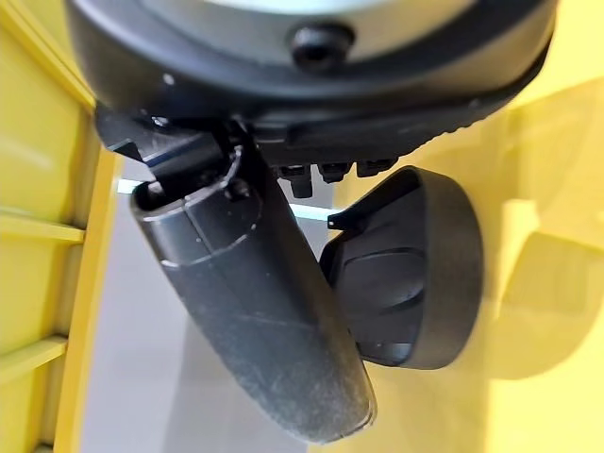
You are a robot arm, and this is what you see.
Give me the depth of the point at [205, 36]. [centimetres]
4.0 centimetres

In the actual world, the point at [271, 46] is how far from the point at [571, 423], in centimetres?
17.9 centimetres

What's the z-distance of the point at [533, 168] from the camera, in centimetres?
15.3 centimetres

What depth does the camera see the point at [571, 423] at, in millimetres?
119 millimetres

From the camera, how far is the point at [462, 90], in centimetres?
5.2 centimetres

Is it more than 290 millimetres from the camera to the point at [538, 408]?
no

